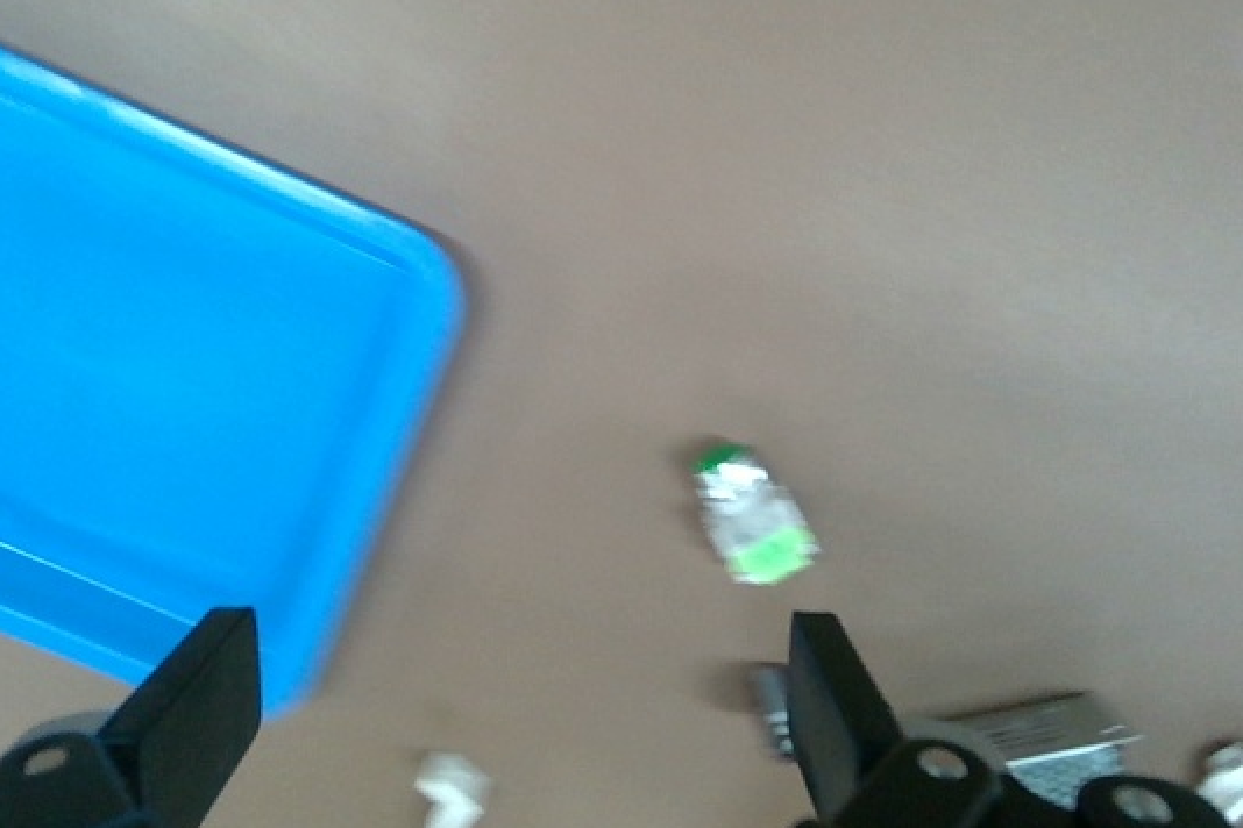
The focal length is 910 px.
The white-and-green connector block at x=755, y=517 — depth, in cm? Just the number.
42.1

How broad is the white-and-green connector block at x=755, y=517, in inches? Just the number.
1.7

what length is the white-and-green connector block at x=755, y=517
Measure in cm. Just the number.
6.9

